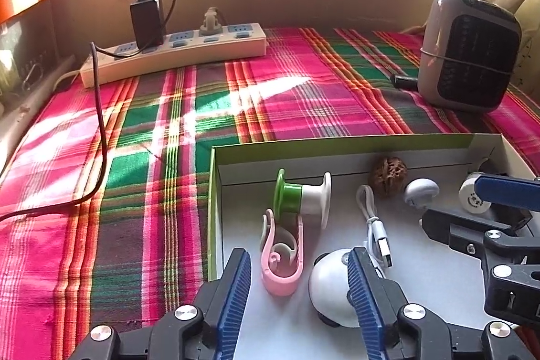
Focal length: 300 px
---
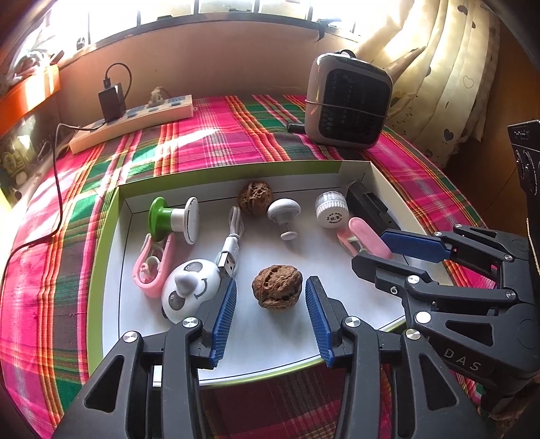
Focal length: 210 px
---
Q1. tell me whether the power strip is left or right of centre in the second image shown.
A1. left

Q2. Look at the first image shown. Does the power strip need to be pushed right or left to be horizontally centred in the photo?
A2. right

